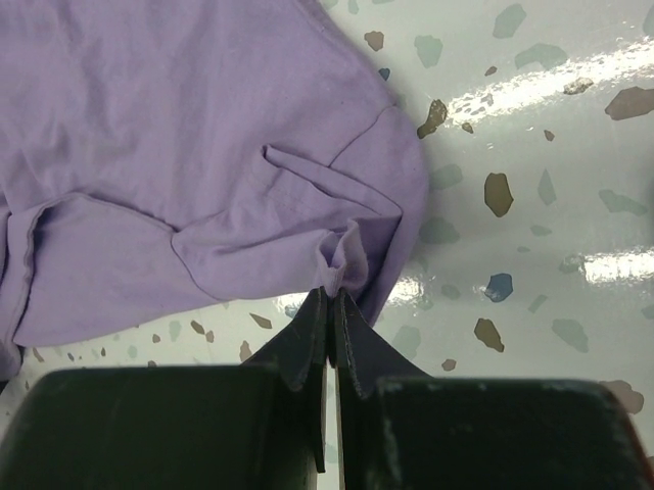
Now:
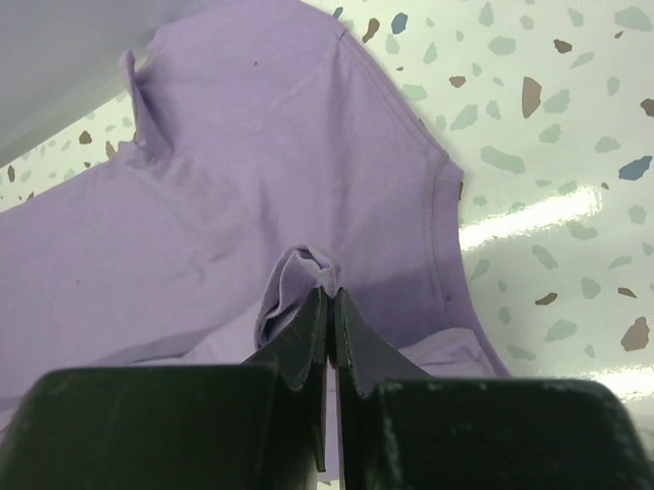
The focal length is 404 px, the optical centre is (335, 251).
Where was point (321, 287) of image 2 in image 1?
on the gripper
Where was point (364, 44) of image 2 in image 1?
out of view
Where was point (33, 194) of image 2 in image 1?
out of view
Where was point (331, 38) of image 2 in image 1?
out of view
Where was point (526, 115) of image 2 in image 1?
out of view
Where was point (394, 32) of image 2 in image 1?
out of view
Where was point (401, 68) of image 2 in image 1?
out of view
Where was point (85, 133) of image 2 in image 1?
out of view
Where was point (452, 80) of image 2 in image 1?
out of view
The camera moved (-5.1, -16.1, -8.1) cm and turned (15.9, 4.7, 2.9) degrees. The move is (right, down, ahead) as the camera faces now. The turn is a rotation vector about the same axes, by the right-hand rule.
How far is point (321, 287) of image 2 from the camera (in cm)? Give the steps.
Same point in image 1: it moves with the camera, so can't triangulate
Depth by eye ≈ 14.5 cm
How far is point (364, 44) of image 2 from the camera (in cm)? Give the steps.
Same point in image 1: out of view, so can't triangulate
Depth by eye ≈ 31.2 cm
